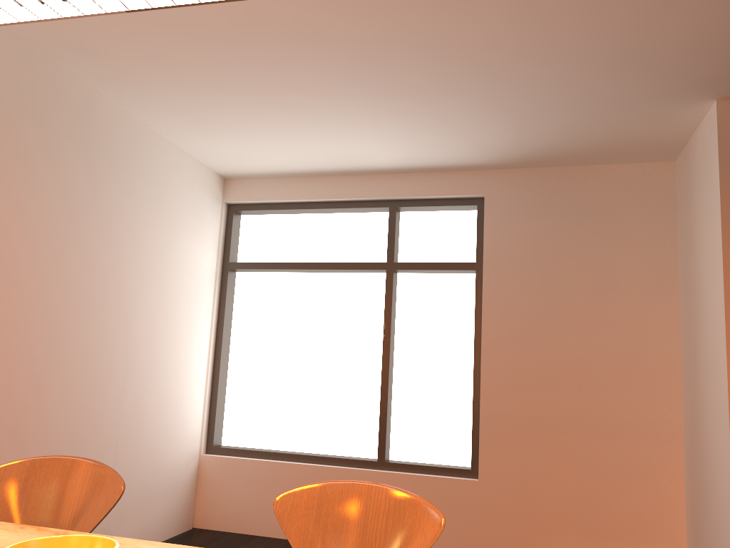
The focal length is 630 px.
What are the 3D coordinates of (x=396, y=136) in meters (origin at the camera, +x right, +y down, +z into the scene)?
(0.23, -0.98, 4.50)

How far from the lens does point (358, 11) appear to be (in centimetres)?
299

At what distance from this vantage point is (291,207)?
5578mm

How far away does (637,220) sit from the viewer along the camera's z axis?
470cm

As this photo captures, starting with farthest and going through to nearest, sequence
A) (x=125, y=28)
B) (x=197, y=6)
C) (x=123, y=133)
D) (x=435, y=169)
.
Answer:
1. (x=435, y=169)
2. (x=123, y=133)
3. (x=125, y=28)
4. (x=197, y=6)

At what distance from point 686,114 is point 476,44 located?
5.18 feet

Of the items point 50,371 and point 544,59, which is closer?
point 544,59

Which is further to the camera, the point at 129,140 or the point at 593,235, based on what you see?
the point at 593,235

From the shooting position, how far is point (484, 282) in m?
4.94

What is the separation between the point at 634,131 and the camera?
13.8 feet

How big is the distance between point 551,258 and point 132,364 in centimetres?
316

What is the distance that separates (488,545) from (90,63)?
4.15m

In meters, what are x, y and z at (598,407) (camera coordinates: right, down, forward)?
(1.68, 0.96, 4.56)

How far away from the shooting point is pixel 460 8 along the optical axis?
9.58 ft

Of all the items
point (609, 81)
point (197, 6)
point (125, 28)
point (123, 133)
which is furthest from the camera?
point (123, 133)

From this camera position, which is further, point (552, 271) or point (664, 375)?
point (552, 271)

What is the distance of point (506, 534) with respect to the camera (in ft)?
15.0

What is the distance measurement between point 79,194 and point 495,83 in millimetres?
2568

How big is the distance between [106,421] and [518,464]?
2895mm

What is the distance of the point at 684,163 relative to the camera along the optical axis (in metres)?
4.41

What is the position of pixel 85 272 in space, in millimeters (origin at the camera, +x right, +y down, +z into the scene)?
(-1729, -7, 3907)

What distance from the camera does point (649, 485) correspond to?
4.38m

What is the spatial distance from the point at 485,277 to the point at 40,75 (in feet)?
10.8
